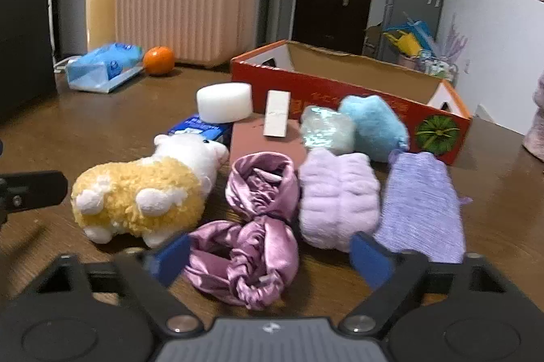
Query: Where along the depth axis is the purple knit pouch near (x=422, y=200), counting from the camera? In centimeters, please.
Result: approx. 22.1 cm
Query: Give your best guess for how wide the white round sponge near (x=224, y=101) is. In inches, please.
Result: approx. 2.4 in
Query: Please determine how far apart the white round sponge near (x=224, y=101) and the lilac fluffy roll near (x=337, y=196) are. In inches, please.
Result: approx. 6.6 in
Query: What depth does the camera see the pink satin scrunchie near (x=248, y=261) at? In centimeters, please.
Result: approx. 16.6 cm
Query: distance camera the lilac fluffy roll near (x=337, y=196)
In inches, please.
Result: approx. 8.1 in
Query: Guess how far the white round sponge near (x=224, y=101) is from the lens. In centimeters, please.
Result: approx. 31.1 cm
